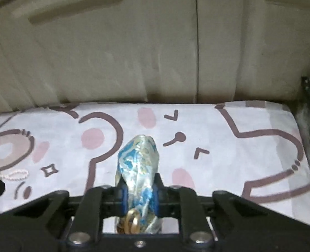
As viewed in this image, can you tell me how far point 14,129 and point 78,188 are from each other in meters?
0.232

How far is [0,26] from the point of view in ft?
0.837

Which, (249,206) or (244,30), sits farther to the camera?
(244,30)

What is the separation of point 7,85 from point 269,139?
0.520 m

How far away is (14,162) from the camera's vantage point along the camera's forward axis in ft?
1.070

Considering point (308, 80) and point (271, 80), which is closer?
point (308, 80)

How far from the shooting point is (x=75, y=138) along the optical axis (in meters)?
0.345

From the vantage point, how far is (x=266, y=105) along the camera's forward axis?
0.339 meters

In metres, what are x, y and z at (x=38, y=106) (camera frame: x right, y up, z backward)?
(-0.258, 0.045, -0.413)

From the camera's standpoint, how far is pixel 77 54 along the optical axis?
310 millimetres

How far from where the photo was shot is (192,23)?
0.260 m

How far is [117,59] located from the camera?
31.6 centimetres

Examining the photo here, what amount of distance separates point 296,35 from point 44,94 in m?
0.474

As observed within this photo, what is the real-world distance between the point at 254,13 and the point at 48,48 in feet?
1.065

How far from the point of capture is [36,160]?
324 mm

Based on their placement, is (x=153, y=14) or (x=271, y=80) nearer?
(x=153, y=14)

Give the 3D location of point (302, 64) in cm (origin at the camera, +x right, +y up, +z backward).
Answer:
(25.4, 10.4, -27.8)
